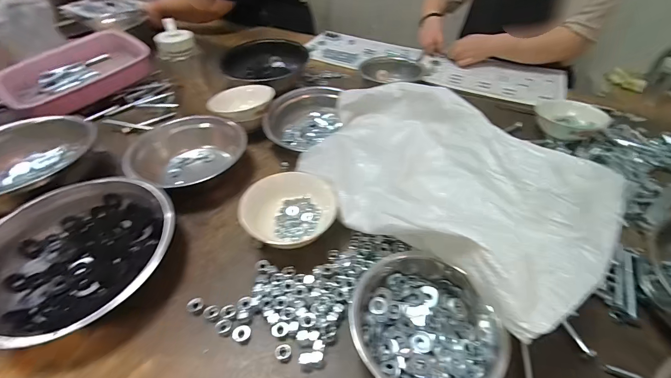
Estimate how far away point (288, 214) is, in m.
0.468
